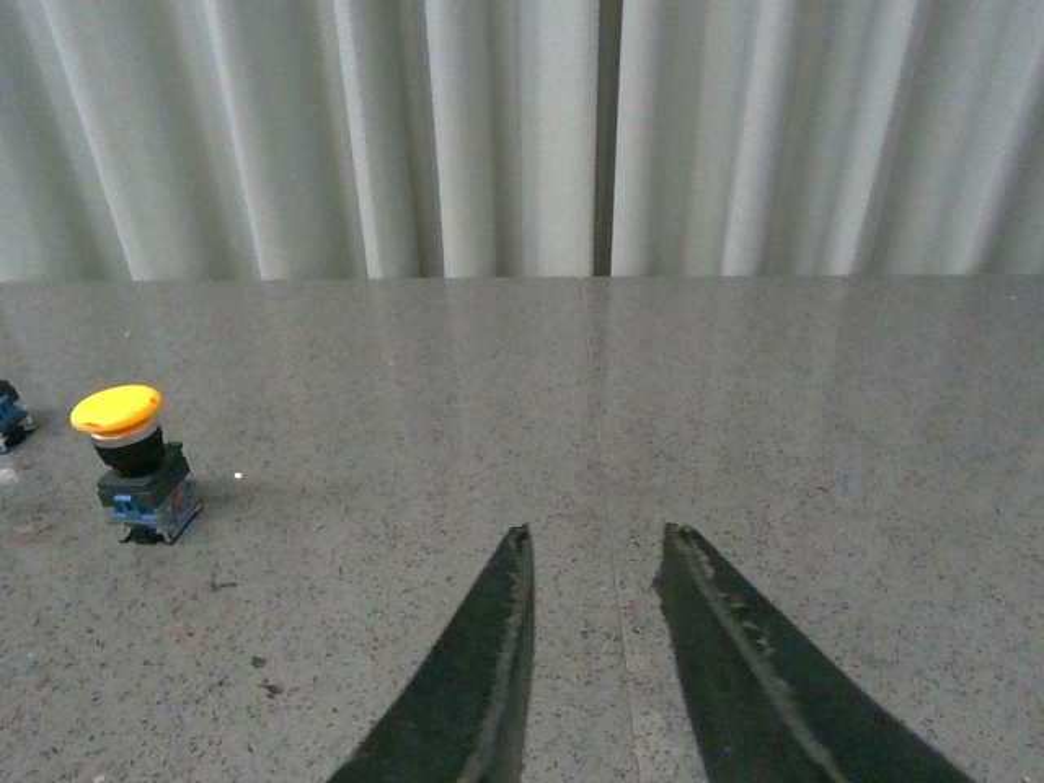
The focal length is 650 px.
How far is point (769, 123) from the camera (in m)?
0.60
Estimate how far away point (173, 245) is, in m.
0.70
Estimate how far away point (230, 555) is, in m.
0.33
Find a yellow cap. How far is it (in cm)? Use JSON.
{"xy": [118, 411], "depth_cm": 30.3}
